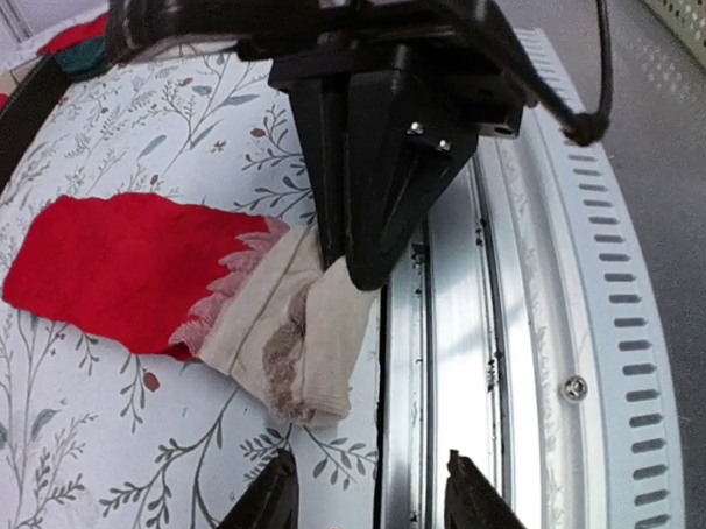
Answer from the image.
**The floral cloth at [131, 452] sits on which side of the fingers, left or right?**
Left

**Distance between end-effector fingertips and the red knit at [118, 267] in inches?**
5.7 inches

**How much does the wrist need to advance for the fingertips to be even with the floral cloth in inches?**
1.2 inches

**by how far is the floral cloth above or below the gripper axis in the wrist cam image
Use inches.**
Down 1.7 inches

